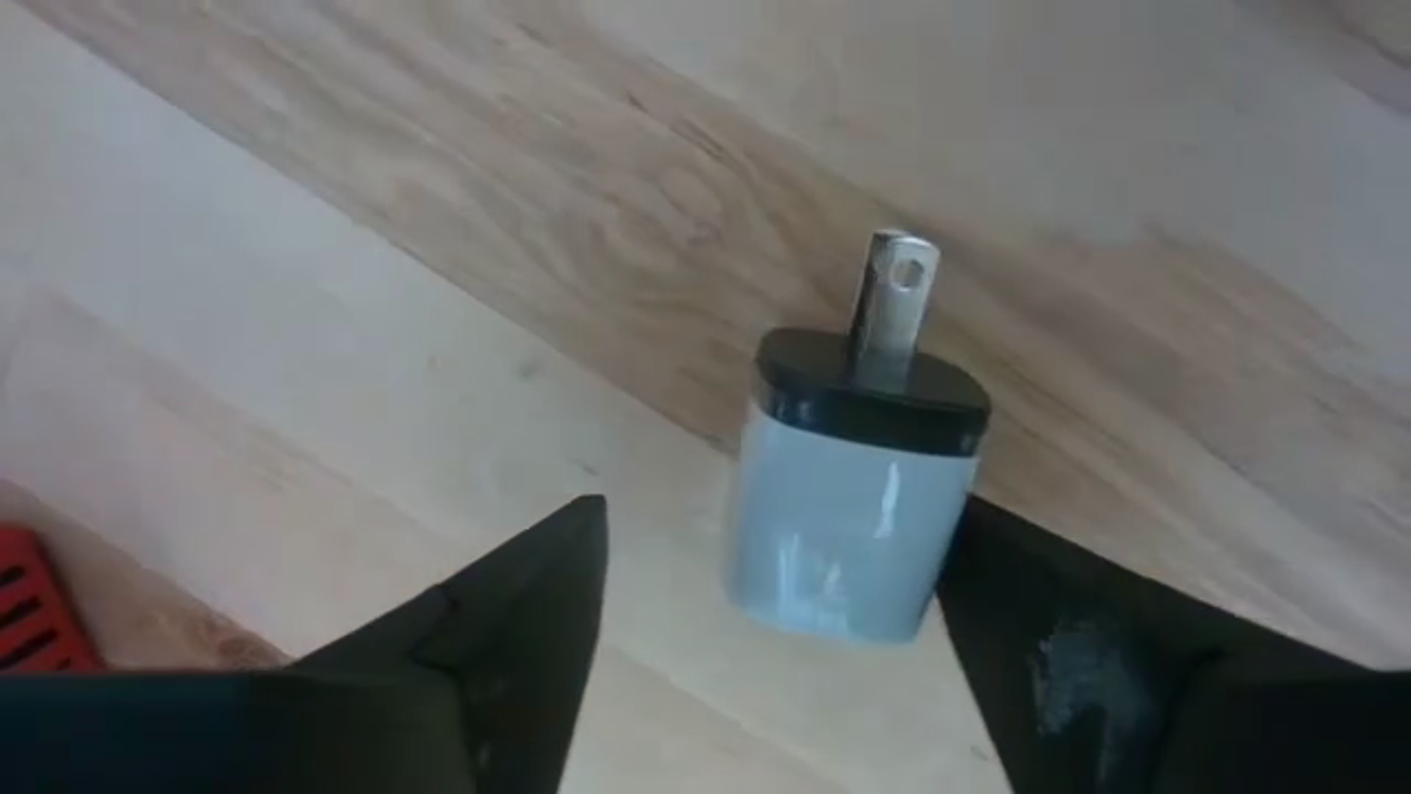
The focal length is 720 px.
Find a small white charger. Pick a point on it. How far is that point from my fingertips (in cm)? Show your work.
Where the fingertips would meet: pixel (777, 529), depth ≈ 11.0 cm
Small white charger: pixel (849, 519), depth ≈ 9.0 cm
Forward = object depth - fingertip depth = 9.0 - 11.0 = -2.0 cm
Right of the fingertips ≈ 0.7 cm
Down from the fingertips ≈ -0.5 cm
Total distance = √(forward² + right² + down²) = √((-2.0)² + 0.7² + (-0.5)²) = 2.2 cm
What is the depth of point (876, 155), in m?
0.11
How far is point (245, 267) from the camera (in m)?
0.12
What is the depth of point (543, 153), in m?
0.11
